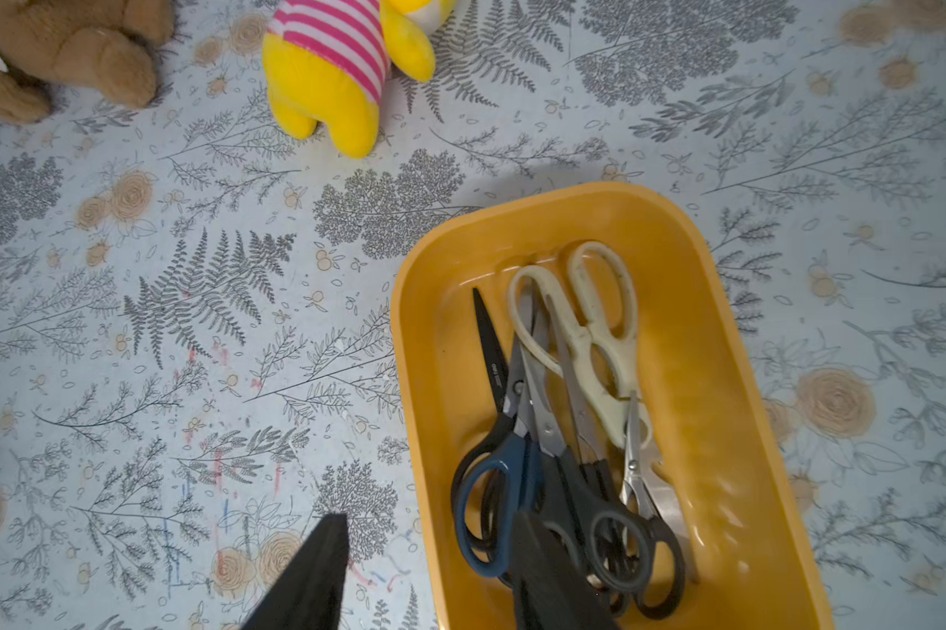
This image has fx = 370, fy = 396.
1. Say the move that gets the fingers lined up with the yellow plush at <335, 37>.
Move 6 cm to the left and 13 cm up.
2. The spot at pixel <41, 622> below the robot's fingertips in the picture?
Yes.
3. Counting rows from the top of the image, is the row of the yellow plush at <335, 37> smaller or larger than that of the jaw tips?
The row number is smaller for the yellow plush at <335, 37>.
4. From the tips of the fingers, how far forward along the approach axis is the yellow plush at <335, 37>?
Looks like 21 cm.
